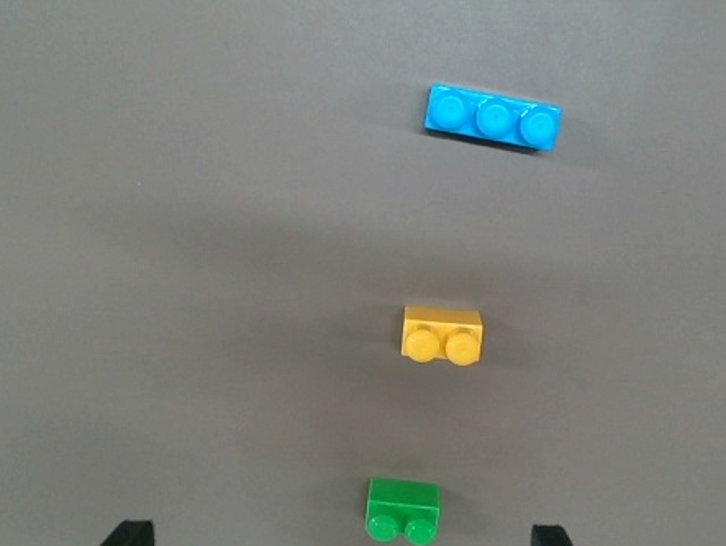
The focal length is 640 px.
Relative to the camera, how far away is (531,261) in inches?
20.43

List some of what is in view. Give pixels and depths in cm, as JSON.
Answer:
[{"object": "yellow block", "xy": [441, 336], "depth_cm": 49.5}, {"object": "blue three-stud brick", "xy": [494, 117], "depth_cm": 44.4}, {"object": "green two-stud brick", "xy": [403, 510], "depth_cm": 54.2}]

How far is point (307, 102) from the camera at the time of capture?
19.66 inches

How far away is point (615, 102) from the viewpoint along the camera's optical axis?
0.483 m

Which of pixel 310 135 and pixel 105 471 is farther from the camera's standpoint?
pixel 105 471

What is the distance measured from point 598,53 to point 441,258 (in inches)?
7.71

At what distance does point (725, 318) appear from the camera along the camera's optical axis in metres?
0.519

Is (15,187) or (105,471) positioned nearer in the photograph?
(15,187)

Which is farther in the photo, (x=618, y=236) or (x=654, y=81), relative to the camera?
(x=618, y=236)

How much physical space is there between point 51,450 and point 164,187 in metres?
0.277

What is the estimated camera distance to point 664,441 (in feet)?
1.807

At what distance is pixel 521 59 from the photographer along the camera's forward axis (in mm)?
480

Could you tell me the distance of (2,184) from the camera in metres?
0.532

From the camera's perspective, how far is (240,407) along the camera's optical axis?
571 millimetres

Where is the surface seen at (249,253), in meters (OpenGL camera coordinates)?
(-0.094, 0.016, -0.533)

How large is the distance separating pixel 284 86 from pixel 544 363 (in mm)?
313

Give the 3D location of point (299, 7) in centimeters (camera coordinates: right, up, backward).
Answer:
(-4.7, 19.8, -48.2)

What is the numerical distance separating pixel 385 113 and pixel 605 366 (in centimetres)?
28.2
